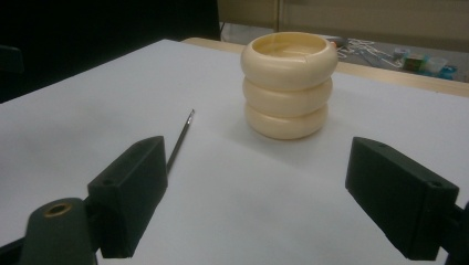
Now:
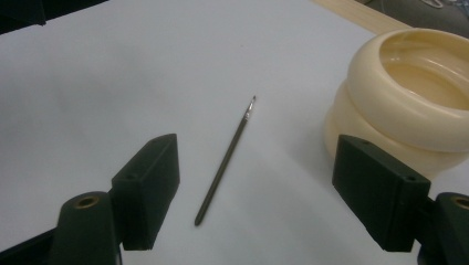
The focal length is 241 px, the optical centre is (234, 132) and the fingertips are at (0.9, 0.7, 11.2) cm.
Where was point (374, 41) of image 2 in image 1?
[249, 44]
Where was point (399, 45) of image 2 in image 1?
[273, 46]
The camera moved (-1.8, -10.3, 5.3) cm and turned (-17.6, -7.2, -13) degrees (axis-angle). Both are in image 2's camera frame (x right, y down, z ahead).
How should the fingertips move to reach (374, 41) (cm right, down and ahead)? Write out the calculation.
In image 1: (249, 44)
Lens distortion: small
Corrected for the turn = (249, 44) rotated by (17.6, 7.2, 13) degrees = (319, -46)
Parallax in y = -46 - 41 = -87 px
Pixels from centre = -46 - 132 = -178 px
Depth = (focal length * move down - pixels from centre * move ahead) / parallax = (241 * (-10.3) - (-178) * 5.3) / (-87) = (-2482.3 - (-943.4)) / (-87) = -1538.9 / (-87) = 17.7 cm
Right of the camera: about 10.4 cm
Down from the camera: about -6.8 cm
From the fingertips = (right, down, depth) - fingertips = (10.4, -6.8, 17.7) - (0.9, 0.7, 11.2) = (9.5, -7.5, 6.5) cm
Would the fingertips close on that exact spot? no
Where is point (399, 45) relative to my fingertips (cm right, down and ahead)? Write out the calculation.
In image 1: (273, 46)
Lens distortion: small
Corrected for the turn = (273, 46) rotated by (17.6, 7.2, 13) degrees = (347, -38)
Parallax in y = -38 - 45 = -83 px
Pixels from centre = -38 - 132 = -170 px
Depth = (focal length * move down - pixels from centre * move ahead) / parallax = (241 * (-10.3) - (-170) * 5.3) / (-83) = (-2482.3 - (-901)) / (-83) = -1581.3 / (-83) = 19.1 cm
Right of the camera: about 13.3 cm
Down from the camera: about -6.9 cm
From the fingertips = (right, down, depth) - fingertips = (13.3, -6.9, 19.1) - (0.9, 0.7, 11.2) = (12.4, -7.6, 7.9) cm
Would the fingertips close on that exact spot? no
